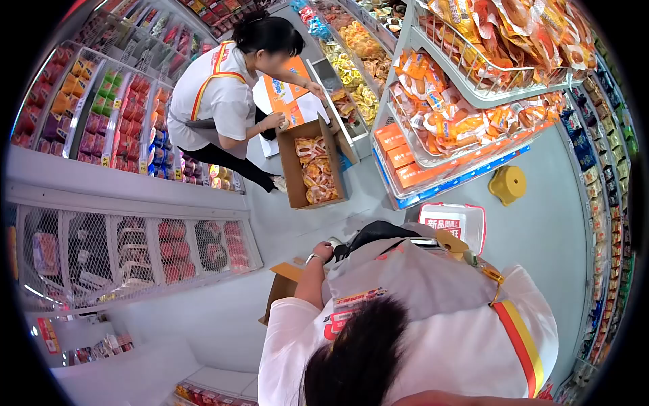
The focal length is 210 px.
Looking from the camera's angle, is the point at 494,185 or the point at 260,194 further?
the point at 260,194

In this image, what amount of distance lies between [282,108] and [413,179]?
1.337 m

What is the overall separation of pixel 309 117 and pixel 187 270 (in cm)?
137.3

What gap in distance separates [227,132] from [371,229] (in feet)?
2.109

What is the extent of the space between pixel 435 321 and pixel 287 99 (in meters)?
1.788

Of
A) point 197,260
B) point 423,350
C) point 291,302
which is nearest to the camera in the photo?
point 423,350

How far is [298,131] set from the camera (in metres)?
1.502

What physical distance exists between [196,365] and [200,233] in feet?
8.412

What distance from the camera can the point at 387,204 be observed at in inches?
56.24

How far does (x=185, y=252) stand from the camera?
915 mm

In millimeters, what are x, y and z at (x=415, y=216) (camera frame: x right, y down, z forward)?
(629, 84, 1359)

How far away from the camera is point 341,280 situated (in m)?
0.327

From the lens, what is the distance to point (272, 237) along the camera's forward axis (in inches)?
62.98

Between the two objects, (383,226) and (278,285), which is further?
(278,285)

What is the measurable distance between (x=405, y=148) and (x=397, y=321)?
68.0 centimetres

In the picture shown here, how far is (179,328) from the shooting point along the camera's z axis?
157.8 centimetres

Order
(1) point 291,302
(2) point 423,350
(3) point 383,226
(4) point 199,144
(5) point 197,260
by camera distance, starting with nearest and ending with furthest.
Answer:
(2) point 423,350 < (1) point 291,302 < (3) point 383,226 < (4) point 199,144 < (5) point 197,260

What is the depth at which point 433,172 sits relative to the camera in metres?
0.691

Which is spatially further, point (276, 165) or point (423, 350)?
point (276, 165)

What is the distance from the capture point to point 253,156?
1533 mm

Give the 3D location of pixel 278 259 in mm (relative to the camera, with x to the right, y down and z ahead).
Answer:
(-372, 435, 1574)

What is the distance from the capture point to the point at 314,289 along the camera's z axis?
49.5cm

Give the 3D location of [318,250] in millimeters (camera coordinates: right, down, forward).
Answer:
(-26, 160, 707)
